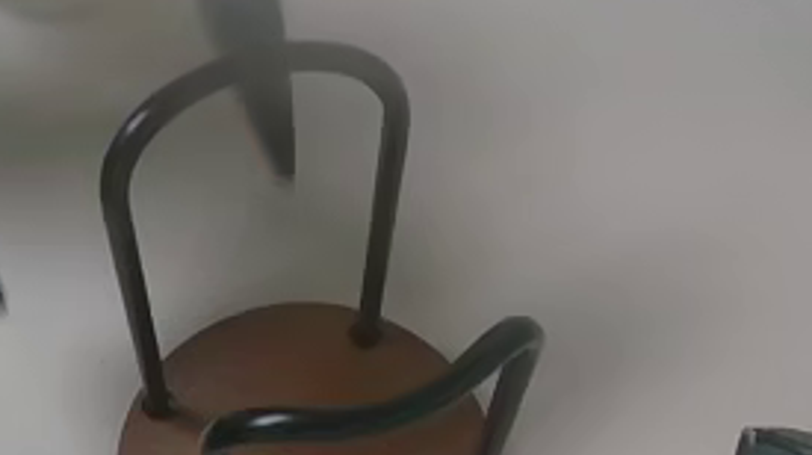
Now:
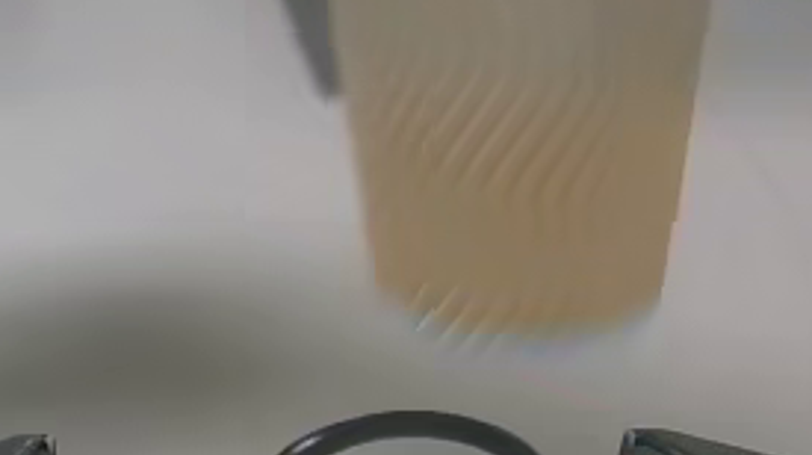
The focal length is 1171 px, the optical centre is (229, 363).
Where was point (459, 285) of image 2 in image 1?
moved
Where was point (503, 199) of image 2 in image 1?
moved
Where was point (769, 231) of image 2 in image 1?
out of view
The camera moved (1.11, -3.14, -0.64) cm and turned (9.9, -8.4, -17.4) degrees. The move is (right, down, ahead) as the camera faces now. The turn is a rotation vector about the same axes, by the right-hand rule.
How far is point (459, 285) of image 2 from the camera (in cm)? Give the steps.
In image 1: it moved, so can't triangulate
Depth ~ 20.4 cm
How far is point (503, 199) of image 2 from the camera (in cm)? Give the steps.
In image 1: it moved, so can't triangulate
Depth ~ 19.2 cm
